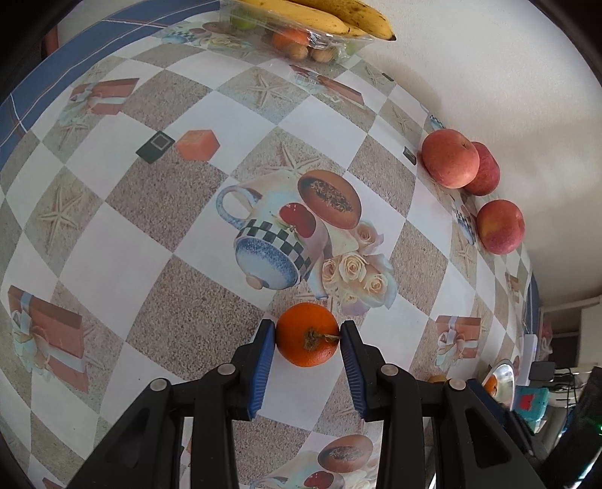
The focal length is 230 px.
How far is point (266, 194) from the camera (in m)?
0.142
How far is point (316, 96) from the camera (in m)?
0.175
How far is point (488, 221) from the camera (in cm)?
22.2
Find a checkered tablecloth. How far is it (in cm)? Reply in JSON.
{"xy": [158, 233], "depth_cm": 11.4}
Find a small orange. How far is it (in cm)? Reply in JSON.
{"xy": [307, 335], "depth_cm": 10.7}
